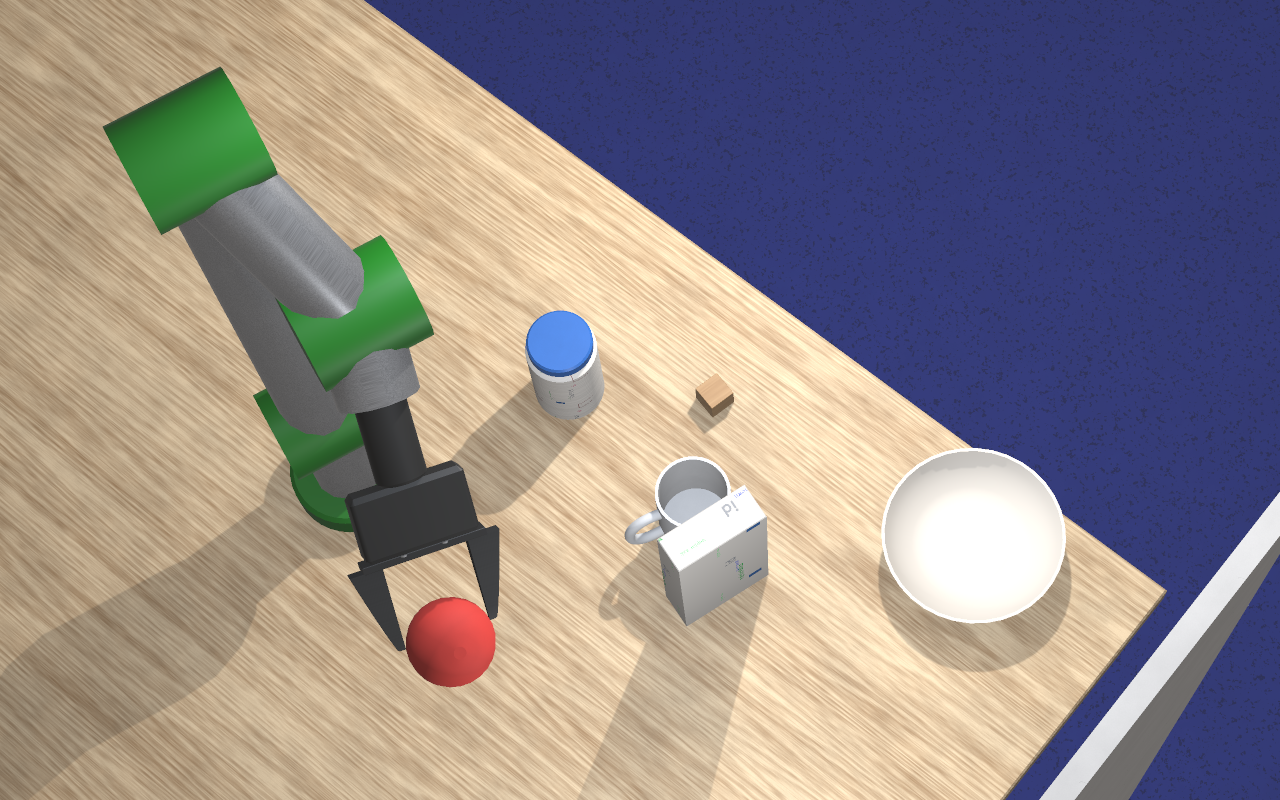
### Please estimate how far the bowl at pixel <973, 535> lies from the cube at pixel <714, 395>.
about 0.28 metres

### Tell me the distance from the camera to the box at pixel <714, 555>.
about 2.27 metres

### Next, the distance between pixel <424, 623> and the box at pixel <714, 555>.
about 0.35 metres

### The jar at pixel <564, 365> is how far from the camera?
about 2.37 metres

